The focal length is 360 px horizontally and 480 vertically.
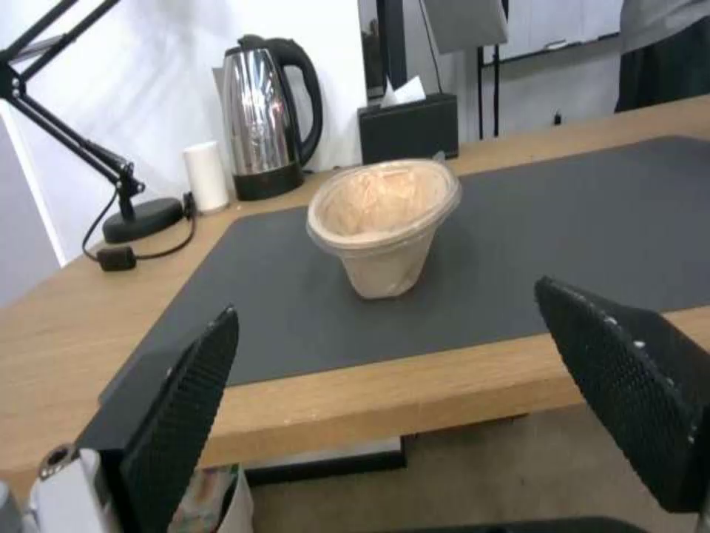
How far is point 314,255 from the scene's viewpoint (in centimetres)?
47.4

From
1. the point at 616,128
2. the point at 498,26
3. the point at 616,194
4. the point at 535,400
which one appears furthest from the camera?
the point at 498,26

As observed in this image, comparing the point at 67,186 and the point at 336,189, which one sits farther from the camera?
the point at 67,186

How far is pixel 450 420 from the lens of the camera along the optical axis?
24.2 cm

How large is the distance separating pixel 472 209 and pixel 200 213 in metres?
0.551

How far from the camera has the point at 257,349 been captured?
0.323 metres

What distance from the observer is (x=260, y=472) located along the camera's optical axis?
4.133 feet

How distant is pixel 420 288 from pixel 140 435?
302 mm

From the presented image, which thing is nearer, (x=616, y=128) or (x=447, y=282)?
(x=447, y=282)

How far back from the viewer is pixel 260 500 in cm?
121.5

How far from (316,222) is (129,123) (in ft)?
2.573

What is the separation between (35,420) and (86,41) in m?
0.790

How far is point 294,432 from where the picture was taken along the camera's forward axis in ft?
0.806

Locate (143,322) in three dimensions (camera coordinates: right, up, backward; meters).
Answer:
(-0.240, -0.042, -0.401)

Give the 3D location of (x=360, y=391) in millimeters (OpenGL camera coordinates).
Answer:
(2, -63, -257)

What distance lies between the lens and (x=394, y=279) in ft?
1.082

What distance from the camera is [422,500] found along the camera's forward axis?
114.9 cm

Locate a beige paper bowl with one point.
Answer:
(383, 225)
